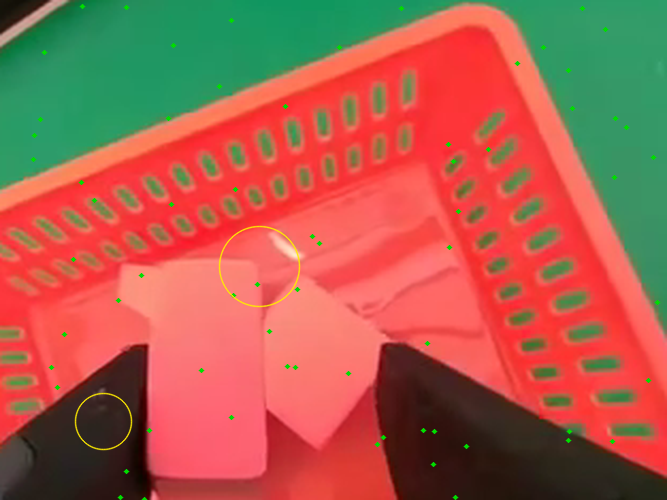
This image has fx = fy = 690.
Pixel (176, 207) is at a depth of 17 cm.
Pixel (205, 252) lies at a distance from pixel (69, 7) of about 9 cm.
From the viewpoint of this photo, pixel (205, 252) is 20 cm away.
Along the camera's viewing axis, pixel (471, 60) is 16 cm out.
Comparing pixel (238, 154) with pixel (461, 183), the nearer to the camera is pixel (238, 154).
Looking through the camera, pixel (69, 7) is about 21 cm away.
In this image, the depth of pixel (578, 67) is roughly 21 cm.
